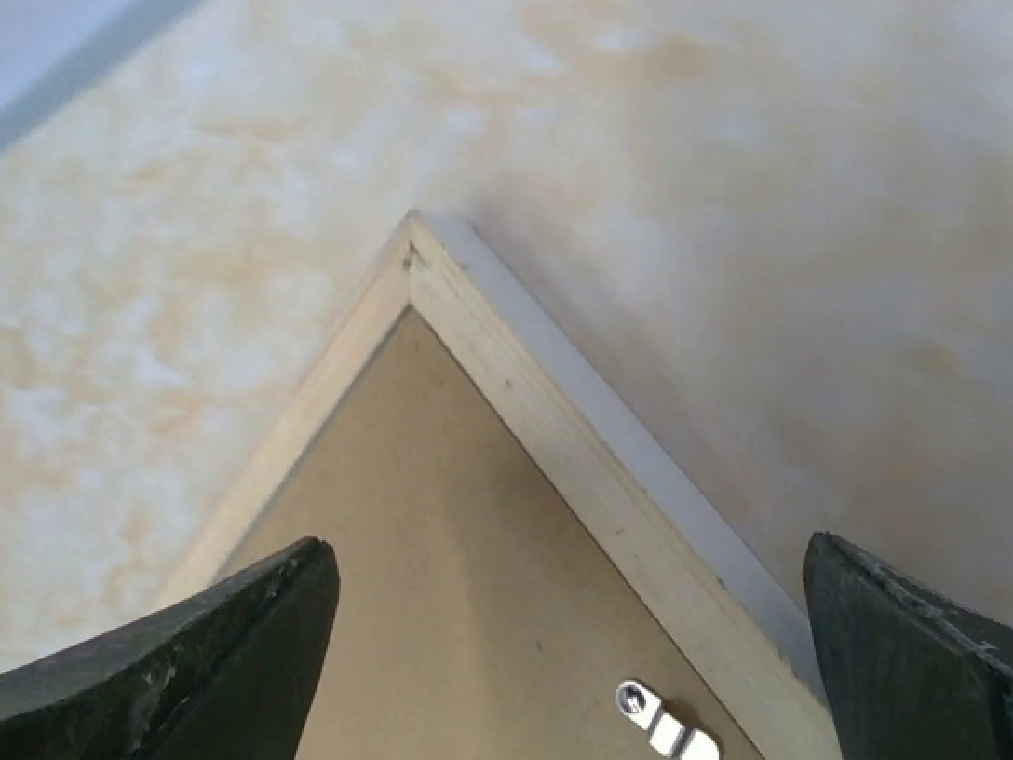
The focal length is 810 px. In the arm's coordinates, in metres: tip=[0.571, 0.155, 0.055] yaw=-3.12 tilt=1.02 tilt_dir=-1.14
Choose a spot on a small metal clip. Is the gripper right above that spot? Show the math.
Small metal clip: pixel (680, 742)
Spot straight below the gripper: (629, 542)
Error right in the picture ≈ 0.009 m
Error up in the picture ≈ -0.041 m
Picture right, in the arm's axes = (cos(yaw), sin(yaw)) = (cos(-3.12), sin(-3.12)) = (-1.000, -0.022)
Picture up, in the arm's axes = (-sin(yaw), cos(yaw)) = (0.022, -1.000)
Move = error right × picture right + error up × picture up = 0.009 × (-1.000, -0.022) + (-0.041) × (0.022, -1.000) = (-0.010, 0.041) m
Goal = tip + move = (0.571, 0.155) + (-0.010, 0.041) = (0.561, 0.196) m
Length of the move = √((-0.010)² + 0.041²) = 0.042 m
Lined up (within 0.02 m)? 0.042 ≥ 0.02, so no
